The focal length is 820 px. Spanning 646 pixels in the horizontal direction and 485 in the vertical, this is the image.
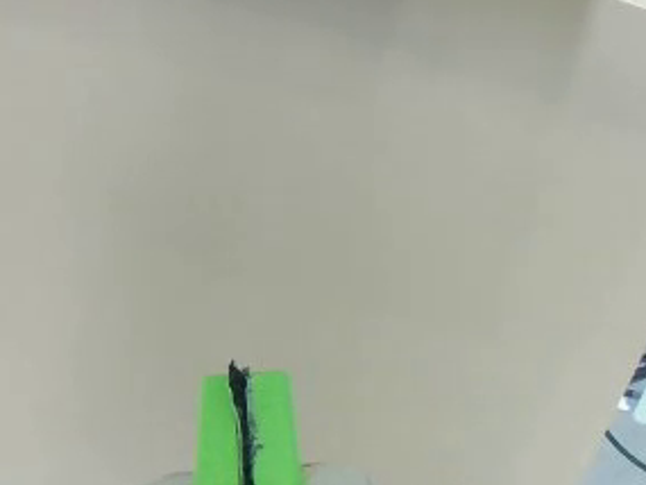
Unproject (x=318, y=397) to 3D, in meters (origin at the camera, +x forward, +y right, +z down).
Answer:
(0.422, -0.001, 0.080)

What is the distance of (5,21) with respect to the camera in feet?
1.132

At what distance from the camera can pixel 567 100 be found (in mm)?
378

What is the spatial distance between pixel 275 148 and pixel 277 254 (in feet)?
0.171

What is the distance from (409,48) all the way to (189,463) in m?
0.250

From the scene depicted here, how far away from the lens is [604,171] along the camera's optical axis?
1.287ft

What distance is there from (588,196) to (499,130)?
0.059 metres

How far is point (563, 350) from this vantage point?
425mm

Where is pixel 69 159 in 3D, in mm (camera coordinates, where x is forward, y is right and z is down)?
(369, -118, -38)

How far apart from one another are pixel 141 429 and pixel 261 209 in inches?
5.43

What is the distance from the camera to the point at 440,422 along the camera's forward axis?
0.433 meters

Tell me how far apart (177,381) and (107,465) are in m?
0.068

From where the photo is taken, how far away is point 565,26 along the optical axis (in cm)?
36.6

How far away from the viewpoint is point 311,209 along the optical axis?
0.387 m

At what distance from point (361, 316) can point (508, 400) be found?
0.098 metres

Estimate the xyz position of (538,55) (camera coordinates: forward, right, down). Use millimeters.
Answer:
(370, 103, -85)

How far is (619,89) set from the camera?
1.243ft

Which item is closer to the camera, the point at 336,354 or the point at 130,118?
the point at 130,118

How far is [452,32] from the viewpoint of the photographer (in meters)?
0.364

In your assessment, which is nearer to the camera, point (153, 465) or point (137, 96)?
point (137, 96)

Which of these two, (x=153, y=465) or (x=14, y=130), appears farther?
(x=153, y=465)
